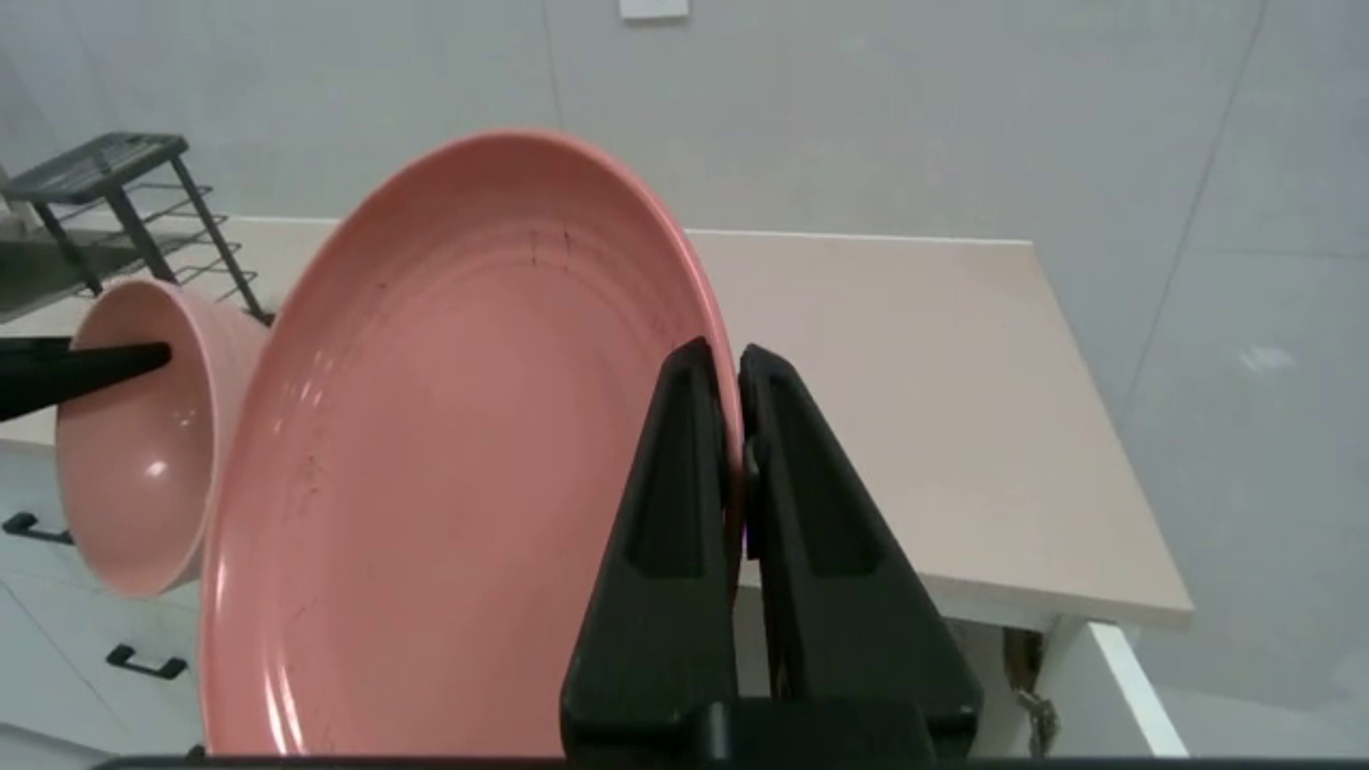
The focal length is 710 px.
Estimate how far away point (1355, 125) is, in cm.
73.9
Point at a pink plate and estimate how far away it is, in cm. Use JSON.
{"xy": [448, 471], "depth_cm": 17.5}
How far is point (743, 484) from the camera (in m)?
0.10
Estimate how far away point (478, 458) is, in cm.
17.1
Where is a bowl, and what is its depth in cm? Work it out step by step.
Pixel: (131, 437)
Opposite edges: (101, 577), (183, 289)
Span in the image = sqrt((183 - 101)^2 + (577 - 289)^2) = 299 px
Real span ≈ 14.7 cm
Distance = focal length * real span / span in the image = 710 * 14.7 / 299 = 34.9 cm
